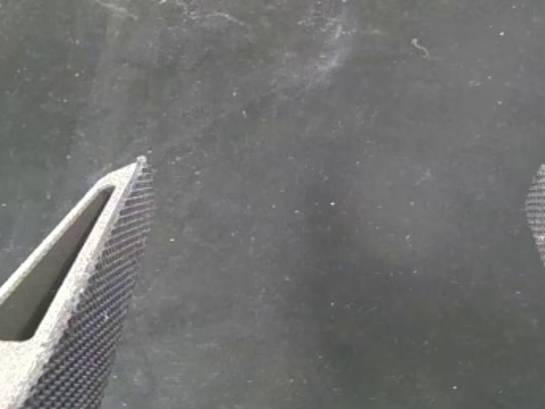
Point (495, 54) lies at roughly 0.23 metres from the camera.
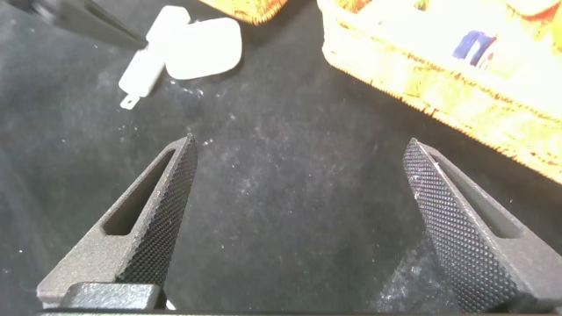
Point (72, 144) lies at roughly 0.33 metres from the camera.
